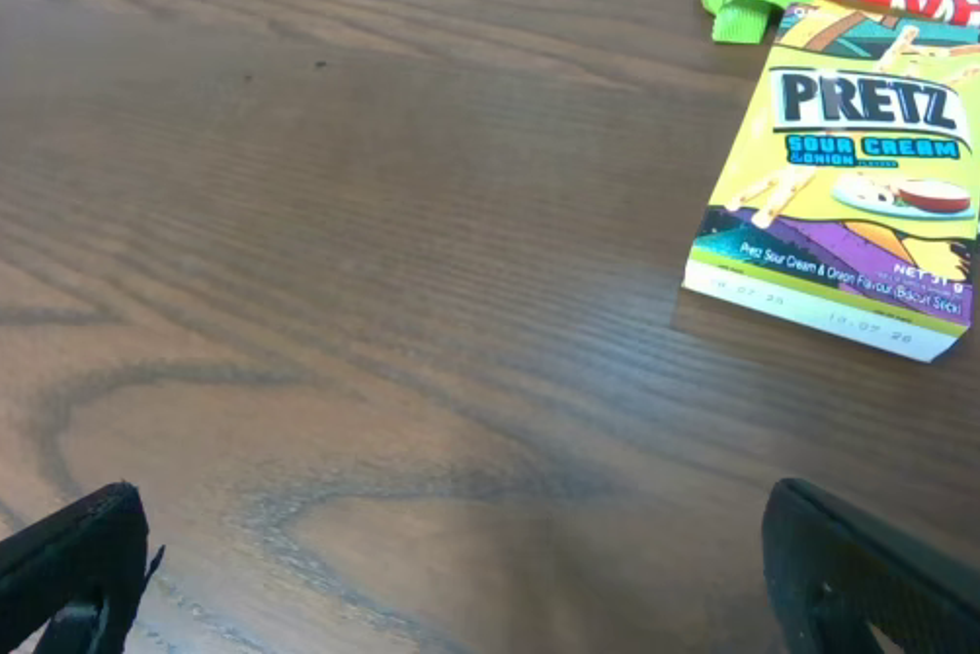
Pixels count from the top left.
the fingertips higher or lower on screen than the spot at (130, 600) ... higher
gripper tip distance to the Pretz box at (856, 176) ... 0.190 m
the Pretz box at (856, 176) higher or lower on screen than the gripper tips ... higher
